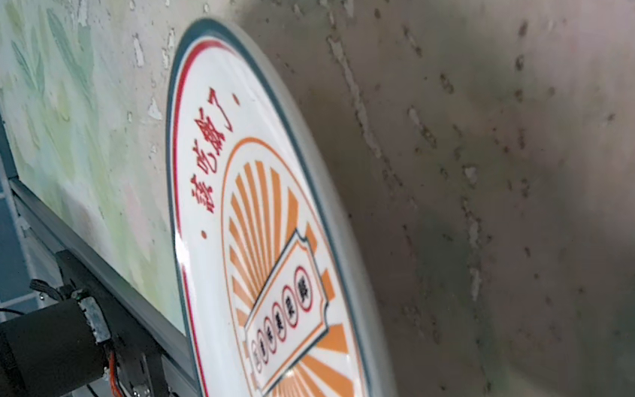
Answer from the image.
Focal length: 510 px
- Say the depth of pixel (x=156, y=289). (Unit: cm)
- 31.9 cm
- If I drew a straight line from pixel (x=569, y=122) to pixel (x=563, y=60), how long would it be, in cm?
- 1.0 cm
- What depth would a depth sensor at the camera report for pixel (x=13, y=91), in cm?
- 49.9 cm
